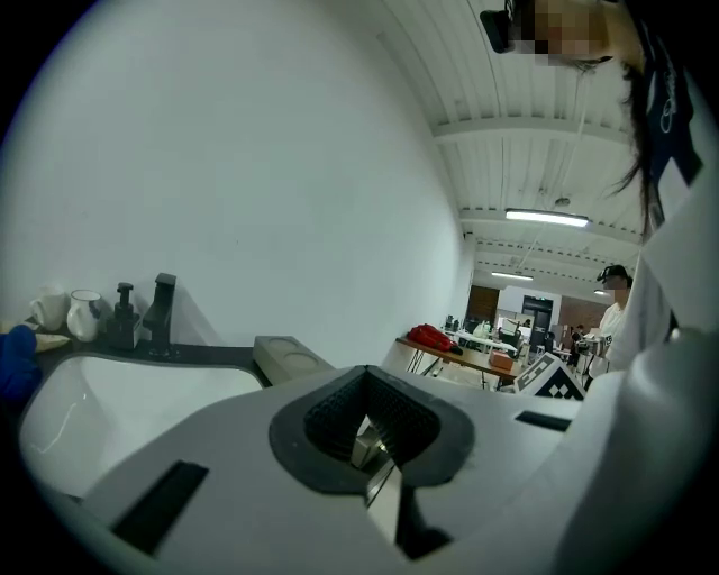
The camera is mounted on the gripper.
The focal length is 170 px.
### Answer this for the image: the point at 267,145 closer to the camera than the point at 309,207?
yes

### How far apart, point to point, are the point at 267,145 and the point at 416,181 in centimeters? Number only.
111.1

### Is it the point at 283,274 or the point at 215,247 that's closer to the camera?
point at 215,247

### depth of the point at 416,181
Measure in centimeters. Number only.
114.8

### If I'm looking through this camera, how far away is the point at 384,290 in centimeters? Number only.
101.6

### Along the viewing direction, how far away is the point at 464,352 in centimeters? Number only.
120.8

